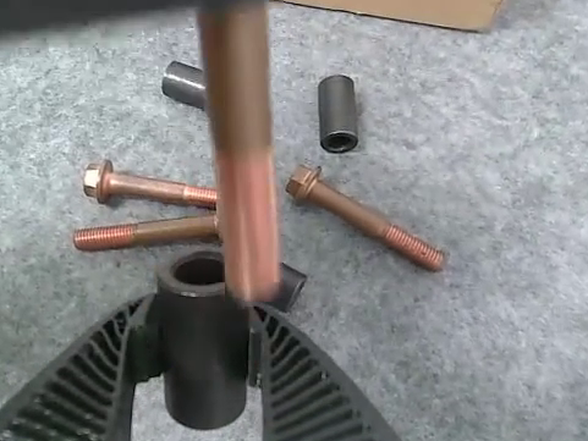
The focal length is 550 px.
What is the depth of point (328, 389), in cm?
9.9
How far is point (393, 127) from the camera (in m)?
0.273
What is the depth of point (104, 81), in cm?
29.1
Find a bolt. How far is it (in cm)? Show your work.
Pixel: (305, 186)
Endpoints: (291, 175), (444, 255)
Span in the image = √((444 - 291)² + (255 - 175)²) = 173 px
Physical span ≈ 7.4 cm
Distance from the camera = focal length × physical span / span in the image = 550 × 7.4 / 173 = 23.5 cm
